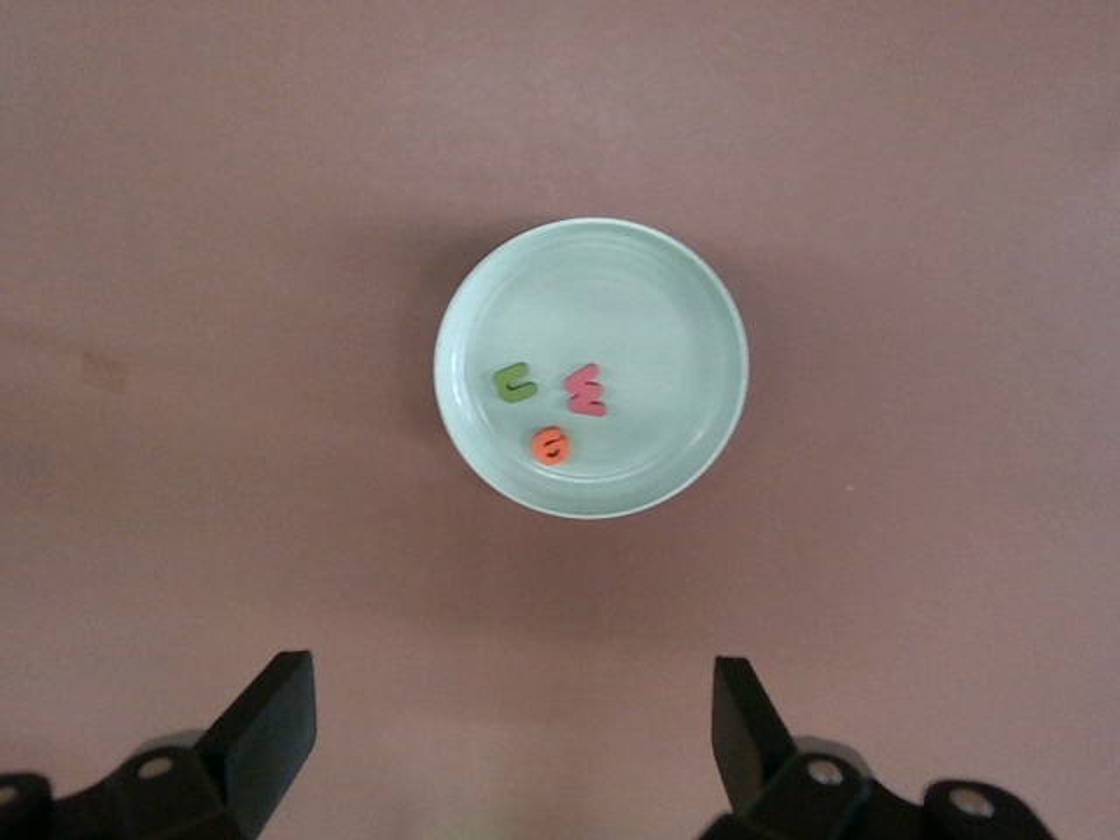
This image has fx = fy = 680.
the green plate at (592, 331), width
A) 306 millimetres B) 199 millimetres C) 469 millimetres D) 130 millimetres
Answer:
B
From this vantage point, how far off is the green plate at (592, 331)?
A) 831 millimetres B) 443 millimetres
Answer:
B
